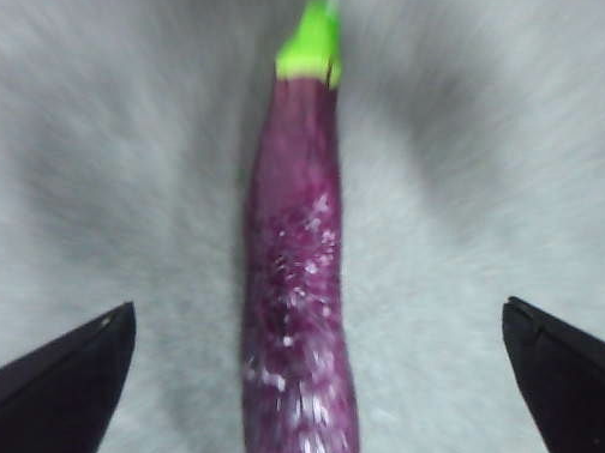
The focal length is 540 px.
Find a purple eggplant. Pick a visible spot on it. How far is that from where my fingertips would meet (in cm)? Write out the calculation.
Where the fingertips would meet: at (320, 317), depth ≈ 13.3 cm
Purple eggplant: at (300, 408), depth ≈ 15.9 cm
Forward = object depth - fingertip depth = 15.9 - 13.3 = 2.6 cm
Right of the fingertips ≈ -0.6 cm
Down from the fingertips ≈ 3.1 cm
Straight-line distance = √(forward² + right² + down²) = √(2.6² + (-0.6)² + 3.1²) = 4.1 cm
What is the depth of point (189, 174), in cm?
19.9
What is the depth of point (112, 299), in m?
0.200
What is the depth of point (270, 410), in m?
0.162
